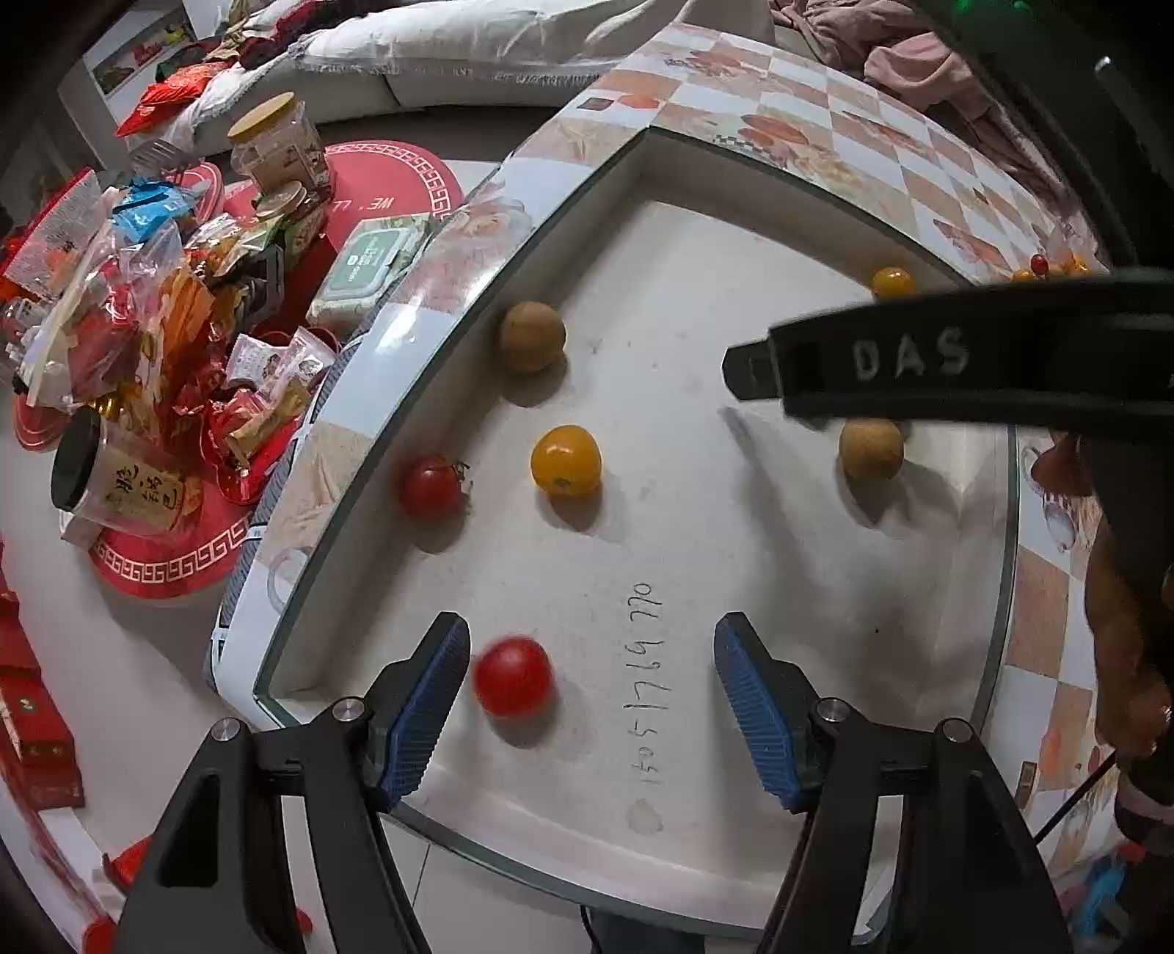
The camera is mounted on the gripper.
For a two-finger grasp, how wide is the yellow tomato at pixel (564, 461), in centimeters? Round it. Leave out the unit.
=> 2
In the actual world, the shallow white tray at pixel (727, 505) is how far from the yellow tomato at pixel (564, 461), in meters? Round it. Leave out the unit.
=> 0.06
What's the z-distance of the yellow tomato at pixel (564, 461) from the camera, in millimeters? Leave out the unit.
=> 131
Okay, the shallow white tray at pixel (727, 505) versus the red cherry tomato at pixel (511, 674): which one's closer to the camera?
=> red cherry tomato
